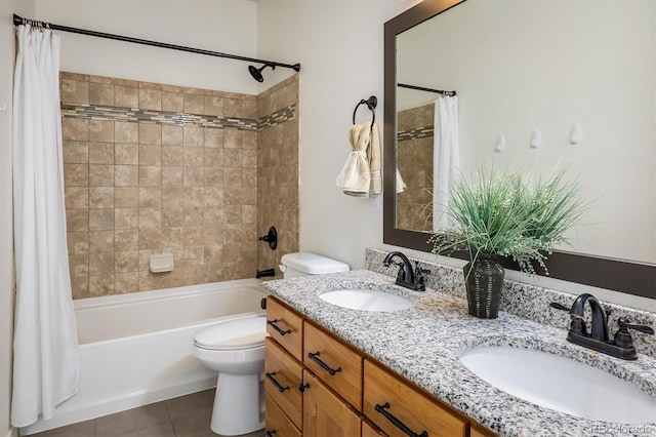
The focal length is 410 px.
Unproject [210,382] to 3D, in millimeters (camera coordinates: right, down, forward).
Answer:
(-756, 1053, 2635)

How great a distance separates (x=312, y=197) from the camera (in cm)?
259

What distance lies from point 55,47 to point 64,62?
2.04 feet

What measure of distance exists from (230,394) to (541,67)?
6.67 feet

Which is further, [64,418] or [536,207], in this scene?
[64,418]

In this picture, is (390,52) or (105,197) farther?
(105,197)

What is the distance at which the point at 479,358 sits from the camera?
1.07 metres

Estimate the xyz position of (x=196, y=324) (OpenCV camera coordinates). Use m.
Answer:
(-0.82, 0.66, 2.56)

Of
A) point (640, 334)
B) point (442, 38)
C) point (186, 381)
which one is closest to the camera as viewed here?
point (640, 334)

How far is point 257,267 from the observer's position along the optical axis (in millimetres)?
3461

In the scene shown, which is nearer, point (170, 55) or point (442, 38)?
point (442, 38)

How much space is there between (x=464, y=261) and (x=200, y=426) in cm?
169

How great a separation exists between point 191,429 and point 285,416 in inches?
36.3

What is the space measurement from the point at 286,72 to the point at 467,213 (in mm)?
2052

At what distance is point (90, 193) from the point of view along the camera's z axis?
283 centimetres

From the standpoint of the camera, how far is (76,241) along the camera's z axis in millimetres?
2809

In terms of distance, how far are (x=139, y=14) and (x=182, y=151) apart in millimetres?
1001

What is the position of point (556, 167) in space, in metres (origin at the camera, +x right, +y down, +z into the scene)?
(0.69, -0.15, 1.23)

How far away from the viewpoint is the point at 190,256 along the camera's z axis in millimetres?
3197

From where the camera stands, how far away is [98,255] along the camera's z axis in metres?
2.88

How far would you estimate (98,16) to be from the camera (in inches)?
111

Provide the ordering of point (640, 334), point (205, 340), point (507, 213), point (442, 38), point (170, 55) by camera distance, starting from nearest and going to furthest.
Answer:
1. point (640, 334)
2. point (507, 213)
3. point (442, 38)
4. point (205, 340)
5. point (170, 55)

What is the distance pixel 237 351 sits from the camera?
6.78 ft
